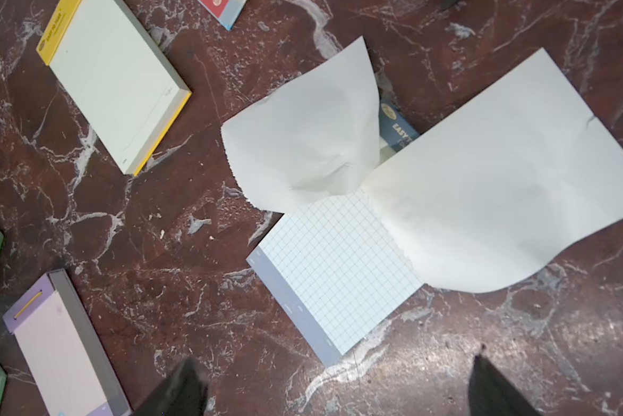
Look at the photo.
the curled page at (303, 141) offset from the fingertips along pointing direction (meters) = 0.156
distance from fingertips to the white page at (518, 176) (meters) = 0.156
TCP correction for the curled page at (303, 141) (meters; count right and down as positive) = [-0.020, +0.000]
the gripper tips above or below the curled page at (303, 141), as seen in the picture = below
